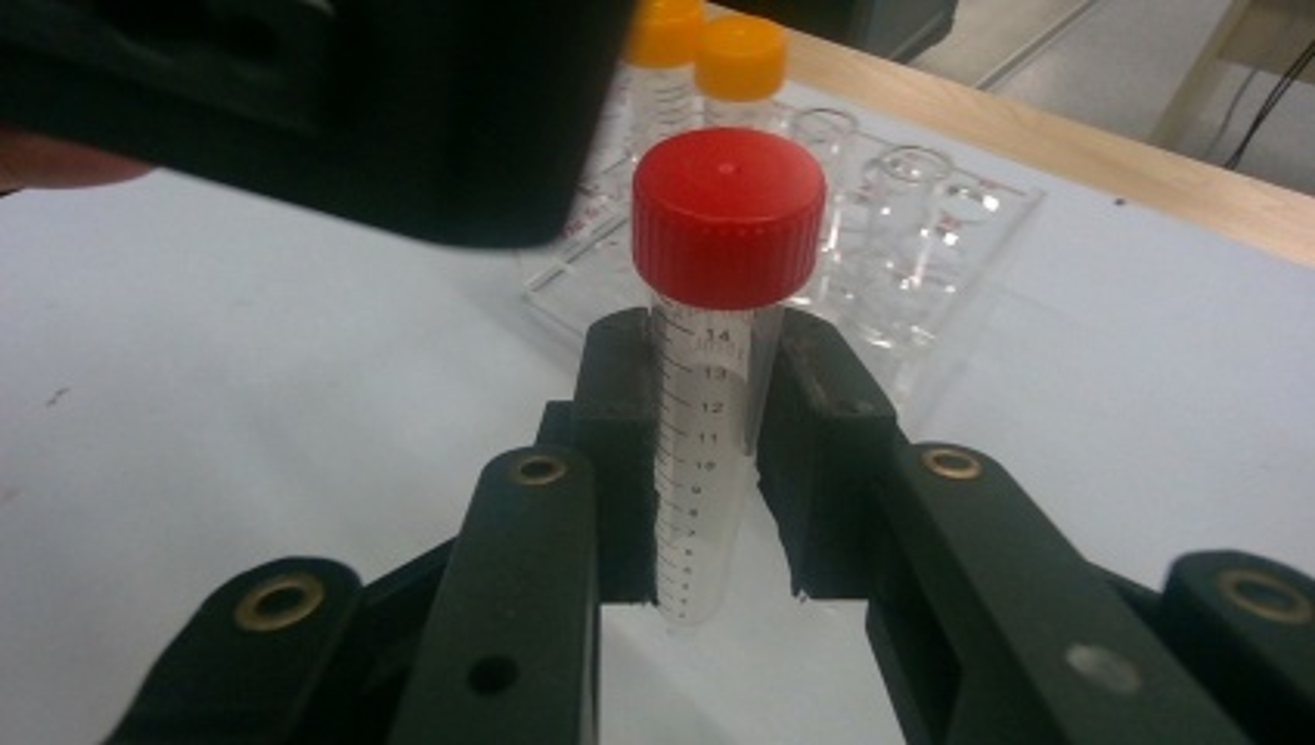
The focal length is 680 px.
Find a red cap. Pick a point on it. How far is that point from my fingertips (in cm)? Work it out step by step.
Where the fingertips would meet: pixel (710, 411), depth ≈ 11.2 cm
Red cap: pixel (727, 181), depth ≈ 6.1 cm
Ahead = object depth − fingertip depth = 6.1 − 11.2 = -5.1 cm
Right of the fingertips ≈ -0.2 cm
Down from the fingertips ≈ -2.4 cm
Distance = √(ahead² + right² + down²) = √((-5.1)² + (-0.2)² + (-2.4)²) = 5.6 cm
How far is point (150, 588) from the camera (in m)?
0.194
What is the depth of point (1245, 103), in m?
1.171
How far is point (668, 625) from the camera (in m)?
0.186
